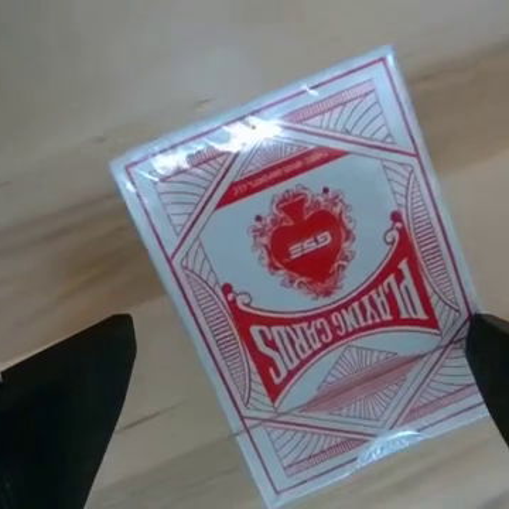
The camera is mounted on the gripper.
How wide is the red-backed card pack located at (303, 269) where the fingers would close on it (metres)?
Close to 0.074 m.
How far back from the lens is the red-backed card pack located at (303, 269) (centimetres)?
11.9 cm or so.
